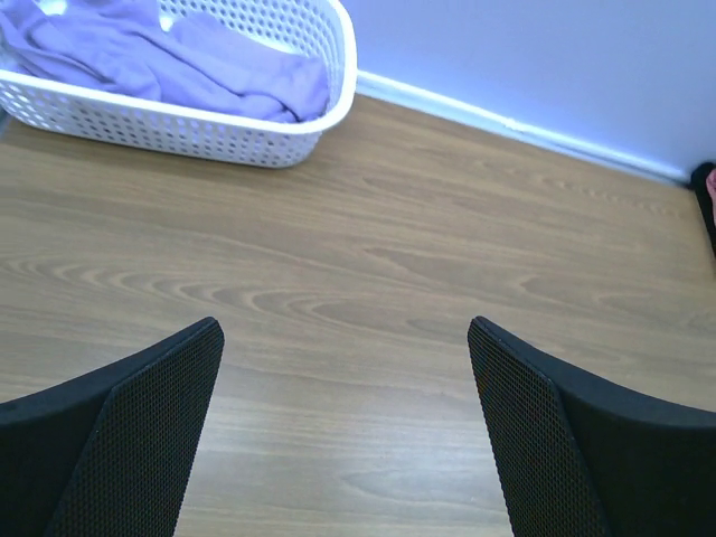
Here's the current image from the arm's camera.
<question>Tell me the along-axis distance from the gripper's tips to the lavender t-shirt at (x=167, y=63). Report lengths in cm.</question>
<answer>37.9 cm or so.</answer>
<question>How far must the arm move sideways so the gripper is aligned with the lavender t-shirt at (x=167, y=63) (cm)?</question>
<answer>19.7 cm left.</answer>
